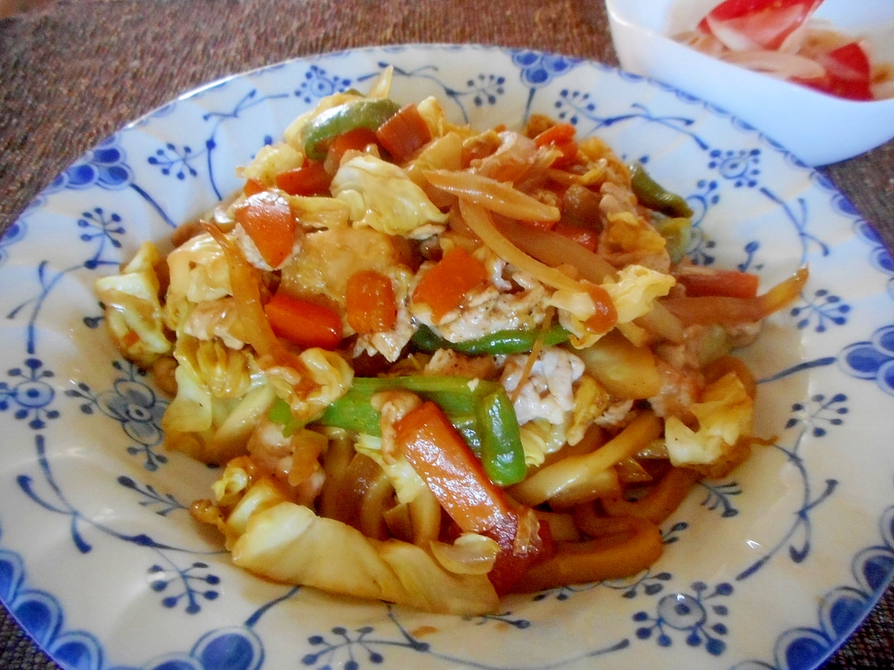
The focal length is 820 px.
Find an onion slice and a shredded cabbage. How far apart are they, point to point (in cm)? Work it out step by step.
Onion slice: at (493, 195), depth ~ 19.8 cm
Shredded cabbage: at (136, 307), depth ~ 21.4 cm
Gap in the image plane ~ 9.6 cm
Depth gap = 21.4 - 19.8 = 1.6 cm
Total distance = sqrt(gap in the image plane**2 + depth gap**2) = sqrt(9.6**2 + 1.6**2) = 9.7 cm
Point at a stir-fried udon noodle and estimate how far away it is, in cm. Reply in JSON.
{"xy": [445, 355], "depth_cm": 19.9}
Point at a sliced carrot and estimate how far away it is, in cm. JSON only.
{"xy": [469, 492], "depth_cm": 19.0}
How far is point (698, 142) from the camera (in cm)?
25.7
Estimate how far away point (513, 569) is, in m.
0.189
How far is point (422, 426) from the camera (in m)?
0.188
